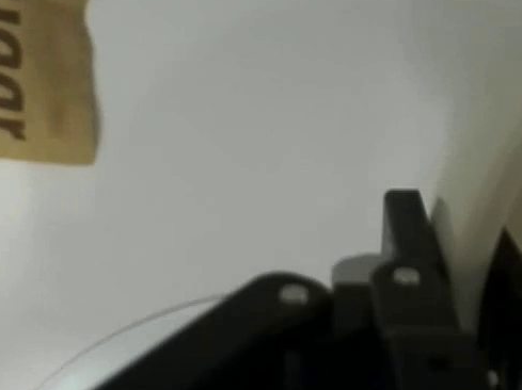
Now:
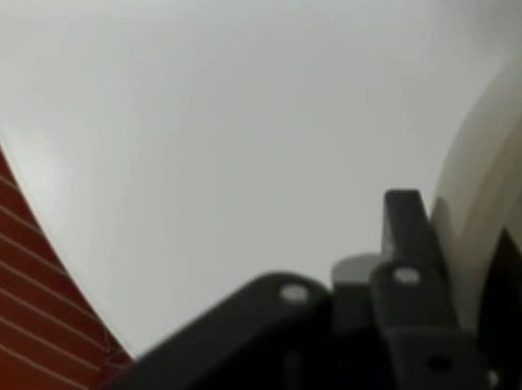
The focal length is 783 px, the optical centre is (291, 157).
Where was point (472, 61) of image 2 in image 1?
out of view
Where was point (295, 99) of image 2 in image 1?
out of view
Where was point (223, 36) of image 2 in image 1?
out of view
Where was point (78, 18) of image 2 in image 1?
out of view
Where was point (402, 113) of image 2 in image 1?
out of view
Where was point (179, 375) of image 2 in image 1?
on the gripper
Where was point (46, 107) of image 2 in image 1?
out of view
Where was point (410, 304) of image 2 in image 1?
on the gripper
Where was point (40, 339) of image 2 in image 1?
out of view
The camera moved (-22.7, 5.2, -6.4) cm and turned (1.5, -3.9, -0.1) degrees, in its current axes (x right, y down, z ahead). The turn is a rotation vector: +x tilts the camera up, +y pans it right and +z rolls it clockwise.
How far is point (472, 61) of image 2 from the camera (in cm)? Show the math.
Same point in image 1: out of view, so can't triangulate
Depth ≈ 25.5 cm
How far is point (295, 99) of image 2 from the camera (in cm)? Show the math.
Same point in image 1: out of view, so can't triangulate
Depth ≈ 25.6 cm
